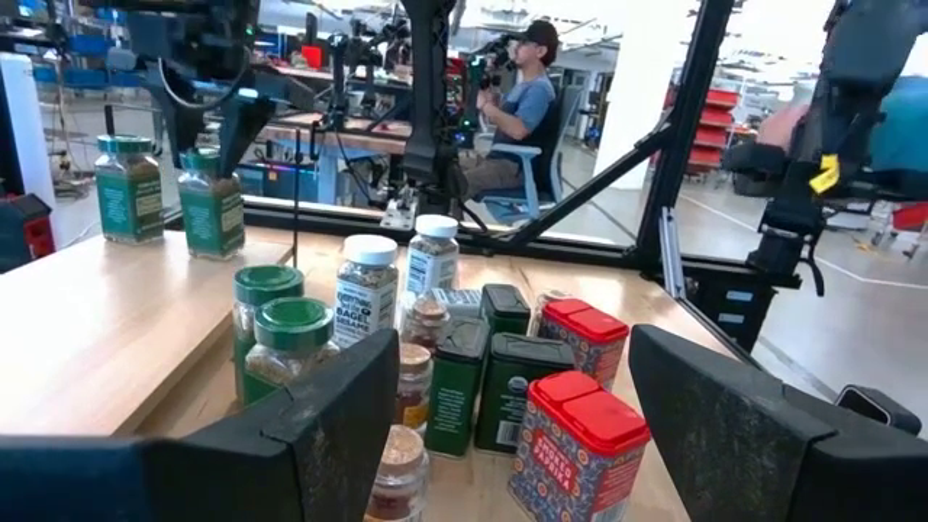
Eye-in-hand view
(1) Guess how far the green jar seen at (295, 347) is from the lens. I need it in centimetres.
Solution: 26.2
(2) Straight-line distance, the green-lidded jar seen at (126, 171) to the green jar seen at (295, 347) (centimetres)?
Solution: 33.3
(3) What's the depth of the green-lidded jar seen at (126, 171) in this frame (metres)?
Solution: 0.453
